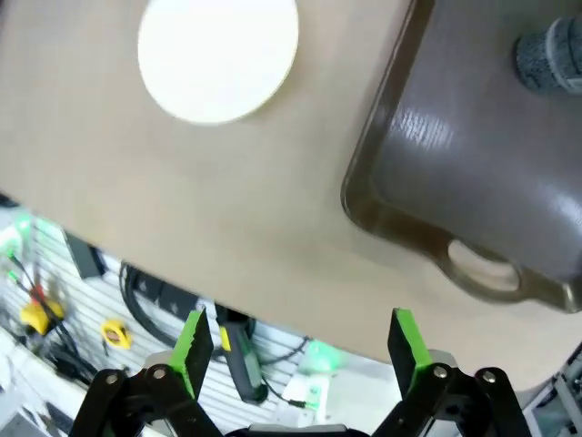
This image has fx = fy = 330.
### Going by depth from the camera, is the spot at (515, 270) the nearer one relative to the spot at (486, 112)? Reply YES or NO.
NO.

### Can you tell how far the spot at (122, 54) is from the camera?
Roughly 24.2 centimeters.

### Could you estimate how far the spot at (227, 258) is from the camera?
Roughly 29.9 centimeters.

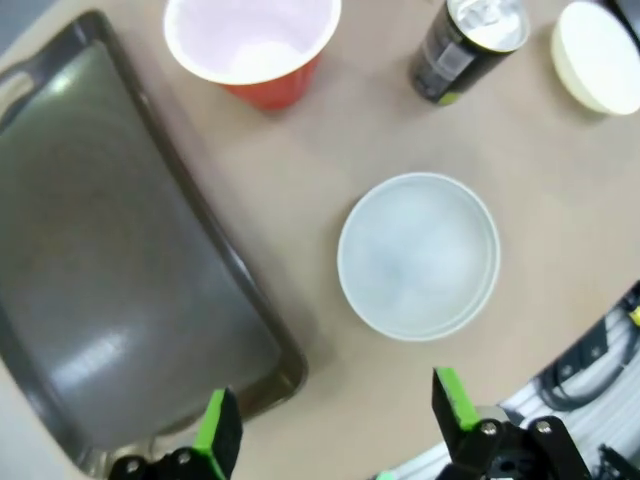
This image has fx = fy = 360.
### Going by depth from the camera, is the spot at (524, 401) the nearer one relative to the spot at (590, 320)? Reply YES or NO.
NO.

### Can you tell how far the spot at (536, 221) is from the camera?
Roughly 29.8 centimeters.

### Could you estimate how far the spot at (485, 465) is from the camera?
Roughly 7.4 centimeters.

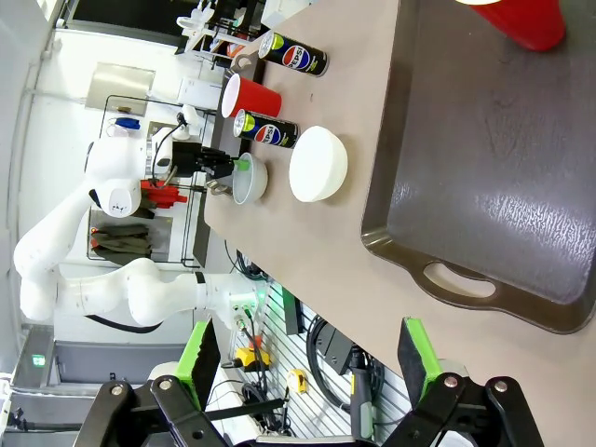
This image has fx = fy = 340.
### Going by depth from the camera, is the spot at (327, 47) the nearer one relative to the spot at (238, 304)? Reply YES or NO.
YES.

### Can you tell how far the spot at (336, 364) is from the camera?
Roughly 68.5 centimeters.

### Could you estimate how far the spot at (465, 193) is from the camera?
Roughly 31.6 centimeters.

